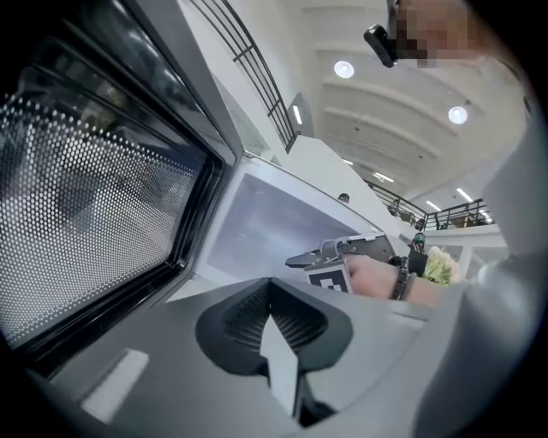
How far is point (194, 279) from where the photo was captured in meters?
0.206

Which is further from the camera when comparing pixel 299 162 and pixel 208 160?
pixel 299 162

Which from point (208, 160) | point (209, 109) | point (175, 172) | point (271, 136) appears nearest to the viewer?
point (209, 109)

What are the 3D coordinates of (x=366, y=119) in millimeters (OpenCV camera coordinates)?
(3168, -3282, 3073)

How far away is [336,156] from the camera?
3.243 meters

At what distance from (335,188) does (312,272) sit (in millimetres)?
3336

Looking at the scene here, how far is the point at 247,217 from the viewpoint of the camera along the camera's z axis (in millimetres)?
217

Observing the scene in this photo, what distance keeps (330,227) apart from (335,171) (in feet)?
11.495

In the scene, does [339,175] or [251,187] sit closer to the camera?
[251,187]

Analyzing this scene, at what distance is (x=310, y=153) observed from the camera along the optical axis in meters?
3.573

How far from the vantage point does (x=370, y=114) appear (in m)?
2.826

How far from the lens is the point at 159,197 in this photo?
0.297 ft

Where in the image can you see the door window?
[93,214]

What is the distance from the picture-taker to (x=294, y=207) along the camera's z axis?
218 millimetres

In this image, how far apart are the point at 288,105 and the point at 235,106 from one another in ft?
6.299

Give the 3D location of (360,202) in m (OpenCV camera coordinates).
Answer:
(2.202, -0.383, 2.798)

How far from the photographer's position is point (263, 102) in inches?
91.28

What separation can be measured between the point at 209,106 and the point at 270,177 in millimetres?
142
